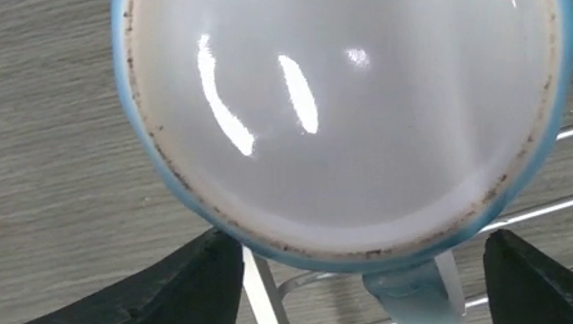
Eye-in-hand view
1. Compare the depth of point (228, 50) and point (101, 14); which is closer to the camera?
point (228, 50)
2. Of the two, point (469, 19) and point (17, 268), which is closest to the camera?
point (469, 19)
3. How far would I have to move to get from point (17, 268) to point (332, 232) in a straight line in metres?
0.217
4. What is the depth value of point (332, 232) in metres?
0.093
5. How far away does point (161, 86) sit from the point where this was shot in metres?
0.093
